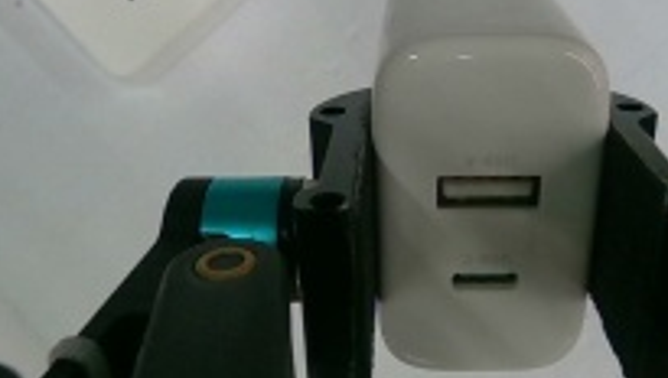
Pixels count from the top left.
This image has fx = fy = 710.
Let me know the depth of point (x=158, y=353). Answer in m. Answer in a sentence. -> Point (x=158, y=353) sits about 0.063 metres away.
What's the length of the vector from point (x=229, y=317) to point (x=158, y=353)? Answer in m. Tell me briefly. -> Best guess: 0.007 metres.
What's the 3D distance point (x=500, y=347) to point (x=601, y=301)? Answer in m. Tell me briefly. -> Roughly 0.020 metres in a straight line.
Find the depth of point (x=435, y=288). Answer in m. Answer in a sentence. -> It's 0.108 metres away.
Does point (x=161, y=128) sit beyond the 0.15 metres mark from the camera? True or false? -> true
